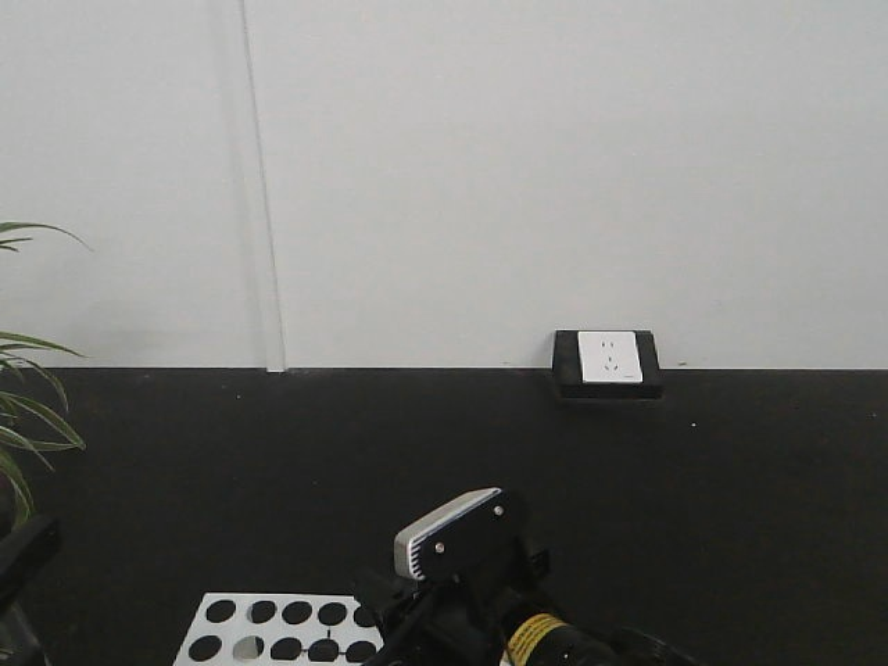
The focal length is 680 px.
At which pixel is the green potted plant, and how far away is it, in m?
(18, 414), 0.887 m
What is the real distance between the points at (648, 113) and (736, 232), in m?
0.222
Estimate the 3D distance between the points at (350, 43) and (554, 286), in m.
0.439
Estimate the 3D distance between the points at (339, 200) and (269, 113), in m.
0.146
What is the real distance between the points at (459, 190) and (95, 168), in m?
0.511
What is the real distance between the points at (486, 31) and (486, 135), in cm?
12.9
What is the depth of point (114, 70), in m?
0.900
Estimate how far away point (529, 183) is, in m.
0.953
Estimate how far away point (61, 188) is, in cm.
96.8
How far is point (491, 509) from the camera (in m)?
0.403
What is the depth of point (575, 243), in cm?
98.8
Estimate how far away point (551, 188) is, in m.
0.958
